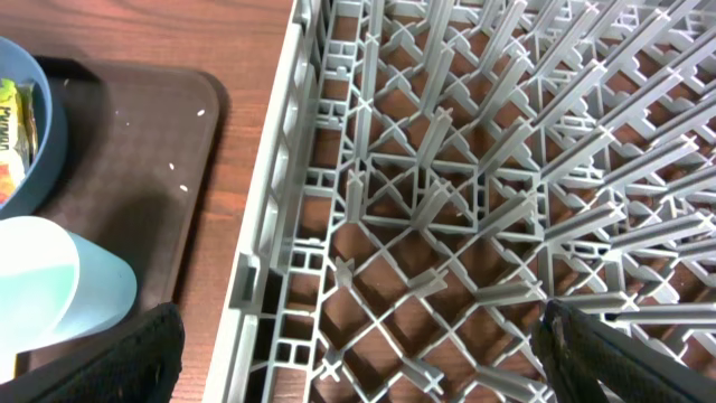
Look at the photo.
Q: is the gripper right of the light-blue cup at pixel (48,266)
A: yes
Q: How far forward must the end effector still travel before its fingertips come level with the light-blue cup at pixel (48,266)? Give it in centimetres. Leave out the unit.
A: 14.3
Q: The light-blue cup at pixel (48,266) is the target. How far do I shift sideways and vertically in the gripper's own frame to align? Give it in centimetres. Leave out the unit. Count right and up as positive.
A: (-22.2, -8.1)
